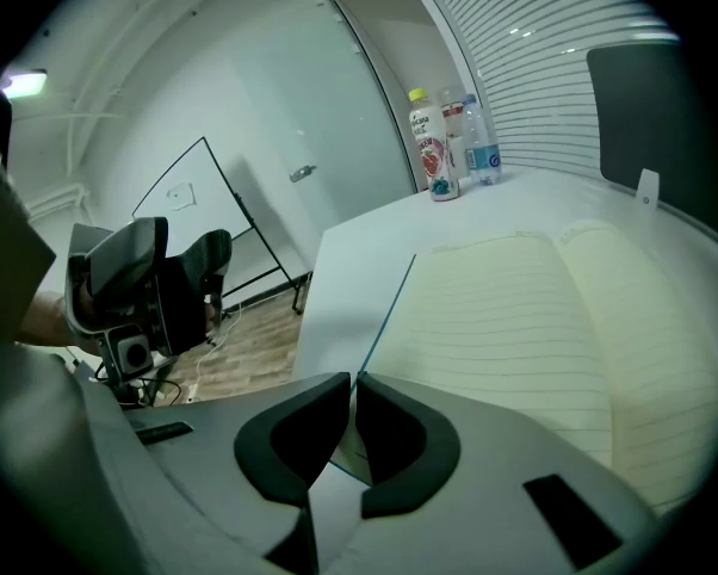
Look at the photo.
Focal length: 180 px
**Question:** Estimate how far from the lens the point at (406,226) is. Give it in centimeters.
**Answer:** 28.6

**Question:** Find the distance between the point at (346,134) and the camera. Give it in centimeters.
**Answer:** 106.9

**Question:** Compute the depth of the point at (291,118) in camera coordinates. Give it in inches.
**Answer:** 38.4

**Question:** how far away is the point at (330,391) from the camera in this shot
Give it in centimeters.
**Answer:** 8.9

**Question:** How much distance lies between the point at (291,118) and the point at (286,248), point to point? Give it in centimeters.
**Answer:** 115.8

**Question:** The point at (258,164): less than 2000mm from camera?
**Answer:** yes

